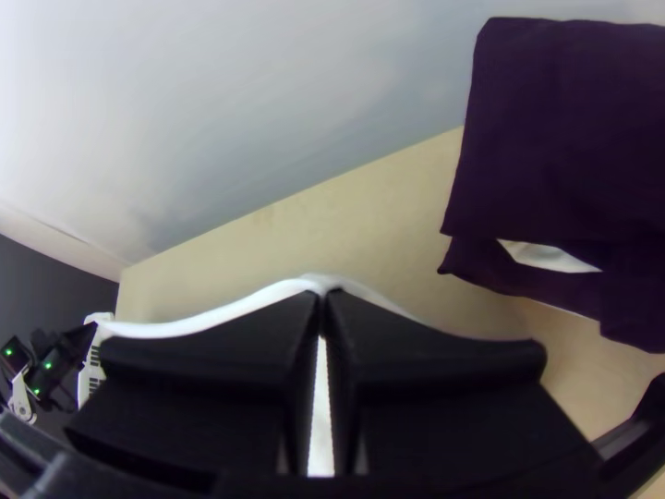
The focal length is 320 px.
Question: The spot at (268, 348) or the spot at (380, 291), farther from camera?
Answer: spot at (380, 291)

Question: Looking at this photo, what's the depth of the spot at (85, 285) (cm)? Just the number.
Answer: 134

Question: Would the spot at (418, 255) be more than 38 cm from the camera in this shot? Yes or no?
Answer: No

